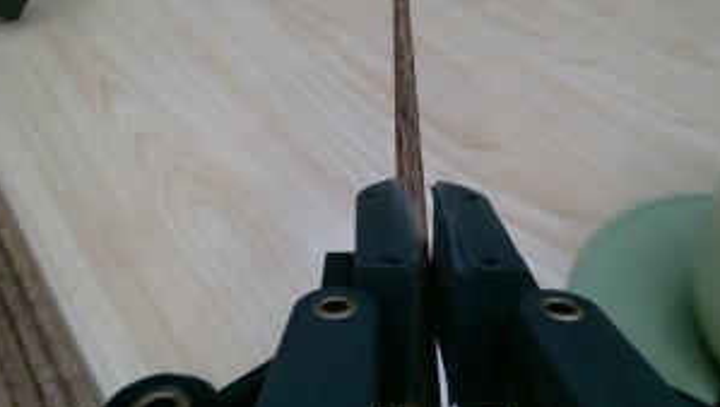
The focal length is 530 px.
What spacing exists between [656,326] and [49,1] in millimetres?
361

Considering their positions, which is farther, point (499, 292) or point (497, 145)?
point (497, 145)

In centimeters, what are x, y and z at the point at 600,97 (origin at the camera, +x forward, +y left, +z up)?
(27.6, -12.9, 5.7)

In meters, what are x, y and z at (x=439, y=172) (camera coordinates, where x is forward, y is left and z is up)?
(0.236, -0.036, 0.014)

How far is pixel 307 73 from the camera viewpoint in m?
0.279

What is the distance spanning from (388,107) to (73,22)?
191 millimetres

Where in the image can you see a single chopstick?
[403, 75]

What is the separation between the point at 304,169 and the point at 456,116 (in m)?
0.082

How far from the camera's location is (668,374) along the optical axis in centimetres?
17.2

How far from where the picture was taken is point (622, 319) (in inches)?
7.26

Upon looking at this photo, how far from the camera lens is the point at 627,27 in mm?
323

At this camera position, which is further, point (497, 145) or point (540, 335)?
point (497, 145)

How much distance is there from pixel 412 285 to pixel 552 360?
0.076 ft

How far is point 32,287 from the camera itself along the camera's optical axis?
188 mm

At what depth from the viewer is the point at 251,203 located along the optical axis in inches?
8.67

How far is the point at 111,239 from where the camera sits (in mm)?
206

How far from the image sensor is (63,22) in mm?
304

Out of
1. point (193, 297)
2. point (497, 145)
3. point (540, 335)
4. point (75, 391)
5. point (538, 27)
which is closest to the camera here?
point (540, 335)
